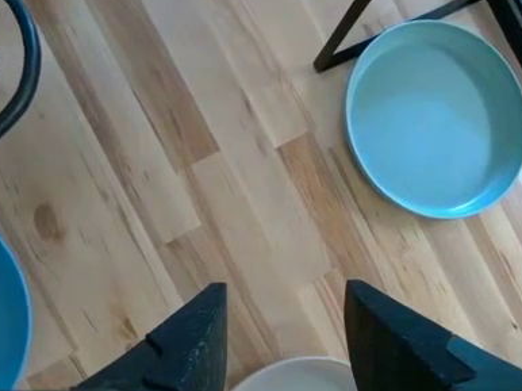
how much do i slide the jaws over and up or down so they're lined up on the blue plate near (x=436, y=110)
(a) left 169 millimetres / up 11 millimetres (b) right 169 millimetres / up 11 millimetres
b

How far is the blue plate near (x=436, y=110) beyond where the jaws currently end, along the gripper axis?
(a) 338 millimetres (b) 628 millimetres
a

